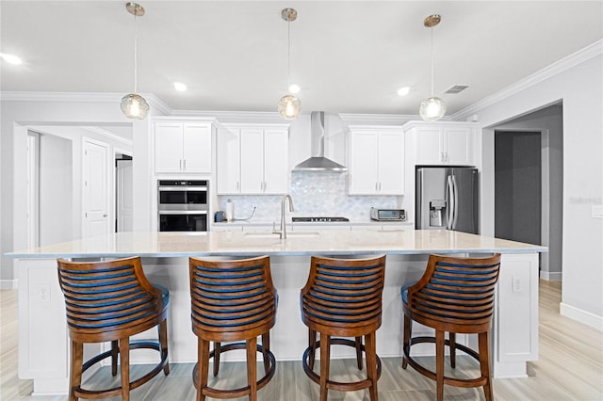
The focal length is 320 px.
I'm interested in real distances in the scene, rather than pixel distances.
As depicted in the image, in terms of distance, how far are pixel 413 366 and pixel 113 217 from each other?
21.8 feet

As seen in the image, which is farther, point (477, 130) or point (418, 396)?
point (477, 130)

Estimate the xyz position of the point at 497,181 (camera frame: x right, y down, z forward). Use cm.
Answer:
(338, -33, 550)

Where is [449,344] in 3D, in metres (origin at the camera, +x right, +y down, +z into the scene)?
(1.05, 1.01, 2.24)

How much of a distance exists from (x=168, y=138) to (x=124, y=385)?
11.3 feet

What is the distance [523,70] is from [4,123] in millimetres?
6566

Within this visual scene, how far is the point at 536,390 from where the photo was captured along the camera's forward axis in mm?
2057

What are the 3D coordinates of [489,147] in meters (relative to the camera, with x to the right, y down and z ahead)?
(2.83, -0.80, 4.79)

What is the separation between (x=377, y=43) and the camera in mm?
2916

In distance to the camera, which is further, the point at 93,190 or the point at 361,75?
the point at 93,190

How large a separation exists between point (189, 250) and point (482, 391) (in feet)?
6.74

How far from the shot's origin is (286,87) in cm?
402

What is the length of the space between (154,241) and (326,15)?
2157 millimetres

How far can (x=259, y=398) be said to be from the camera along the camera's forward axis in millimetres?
1974

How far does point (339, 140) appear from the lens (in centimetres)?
540

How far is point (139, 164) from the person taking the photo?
4.39 meters

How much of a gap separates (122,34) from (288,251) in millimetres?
2438

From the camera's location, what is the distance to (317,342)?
218 centimetres

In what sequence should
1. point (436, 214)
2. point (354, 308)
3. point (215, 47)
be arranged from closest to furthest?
point (354, 308), point (215, 47), point (436, 214)

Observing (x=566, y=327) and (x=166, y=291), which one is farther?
(x=566, y=327)

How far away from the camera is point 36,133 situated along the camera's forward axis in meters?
5.17

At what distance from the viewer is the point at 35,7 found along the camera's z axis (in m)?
2.37

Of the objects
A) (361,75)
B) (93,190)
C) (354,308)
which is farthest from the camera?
(93,190)
